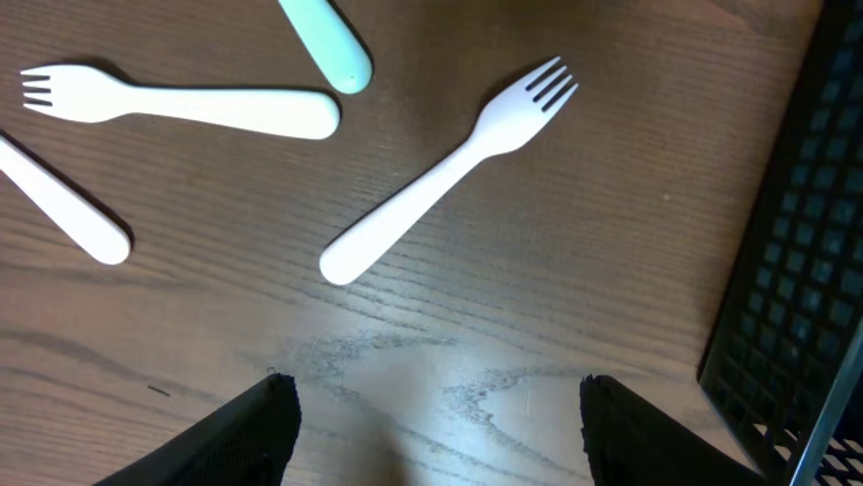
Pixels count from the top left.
How much more forward travel do the fingers need to be level with the fork at (522, 108)? Use millimeters. Return JSON.
Answer:
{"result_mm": 143}
How much lateral travel brings the tool tip in line with the fork at (522, 108)? Use millimeters. Return JSON. Positive means right.
Answer:
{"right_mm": 42}
